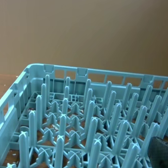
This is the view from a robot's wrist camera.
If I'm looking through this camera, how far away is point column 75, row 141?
33.7 cm from the camera.

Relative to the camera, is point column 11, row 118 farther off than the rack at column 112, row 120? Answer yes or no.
No

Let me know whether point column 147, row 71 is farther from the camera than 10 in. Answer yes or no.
Yes

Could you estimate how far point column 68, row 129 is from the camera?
37.2 cm or so.

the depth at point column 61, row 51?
Point column 61, row 51 sits about 57.9 cm away.

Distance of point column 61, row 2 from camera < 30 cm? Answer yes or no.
No

